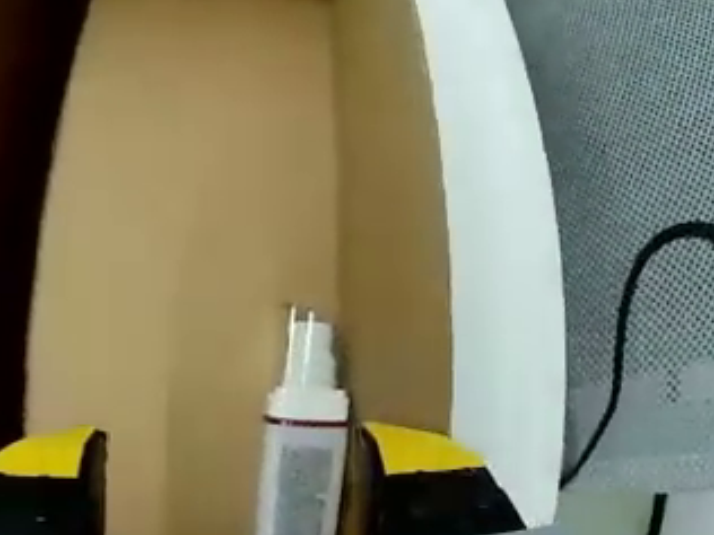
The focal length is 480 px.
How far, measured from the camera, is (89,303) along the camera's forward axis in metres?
0.162

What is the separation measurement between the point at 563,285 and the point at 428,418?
6.76 inches

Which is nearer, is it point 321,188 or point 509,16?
point 321,188

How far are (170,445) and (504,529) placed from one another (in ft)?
0.433

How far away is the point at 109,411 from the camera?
15.8cm

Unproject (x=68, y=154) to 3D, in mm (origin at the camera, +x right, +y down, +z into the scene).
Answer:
(-118, -46, 168)

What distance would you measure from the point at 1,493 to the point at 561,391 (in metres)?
0.236

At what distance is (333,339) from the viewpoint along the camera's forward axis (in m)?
0.172

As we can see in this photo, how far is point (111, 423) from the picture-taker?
157 mm

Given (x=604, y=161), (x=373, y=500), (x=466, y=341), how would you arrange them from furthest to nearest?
1. (x=604, y=161)
2. (x=466, y=341)
3. (x=373, y=500)

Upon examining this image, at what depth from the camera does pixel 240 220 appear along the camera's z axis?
187 millimetres

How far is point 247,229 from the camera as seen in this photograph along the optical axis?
0.615 feet

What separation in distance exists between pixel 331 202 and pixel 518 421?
13.7 centimetres

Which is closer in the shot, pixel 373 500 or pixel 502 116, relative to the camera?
pixel 373 500

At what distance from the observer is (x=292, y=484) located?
0.149 m

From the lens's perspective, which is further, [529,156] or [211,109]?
[529,156]

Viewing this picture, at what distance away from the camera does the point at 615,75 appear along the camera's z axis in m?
0.234

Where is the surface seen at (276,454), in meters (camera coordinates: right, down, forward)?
(-0.024, 0.063, 0.150)

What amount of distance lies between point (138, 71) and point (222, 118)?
0.150ft

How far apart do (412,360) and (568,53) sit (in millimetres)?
231

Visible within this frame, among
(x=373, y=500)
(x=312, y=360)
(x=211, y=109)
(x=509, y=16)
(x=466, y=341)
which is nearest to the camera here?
(x=373, y=500)

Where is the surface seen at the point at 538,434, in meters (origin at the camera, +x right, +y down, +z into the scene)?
(0.094, 0.083, 0.217)

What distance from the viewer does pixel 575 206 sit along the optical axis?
0.252 meters
